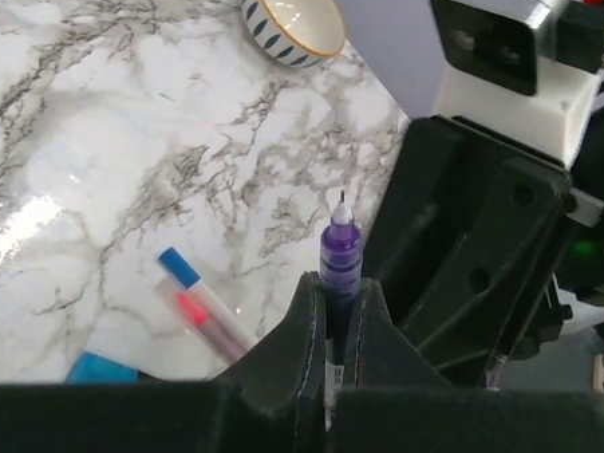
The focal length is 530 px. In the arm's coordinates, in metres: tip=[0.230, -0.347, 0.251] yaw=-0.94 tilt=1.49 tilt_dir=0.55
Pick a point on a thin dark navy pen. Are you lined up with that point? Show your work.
Thin dark navy pen: pixel (340, 255)
Going straight down, the gripper lands at: (62, 423)
Offset right in the image ≈ -0.022 m, ignoring height (the point only appears right of the landing spot because of the viewpoint)
Offset up in the image ≈ -0.006 m, ignoring height (the point only appears above the landing spot because of the viewpoint)
Image right, in the arm's axes = (cos(yaw), sin(yaw)) = (cos(-0.94), sin(-0.94)) = (0.590, -0.808)
Image up, in the arm's axes = (-sin(yaw), cos(yaw)) = (0.808, 0.590)
Move = offset right × image right + offset up × image up = -0.022 × (0.590, -0.808) + (-0.006) × (0.808, 0.590) = (-0.018, 0.014) m
New position = tip + move = (0.230, -0.347) + (-0.018, 0.014) = (0.212, -0.333) m
Distance to move = √((-0.018)² + 0.014²) = 0.023 m
Lined up (within 0.02 m)? 0.023 ≥ 0.02, so no
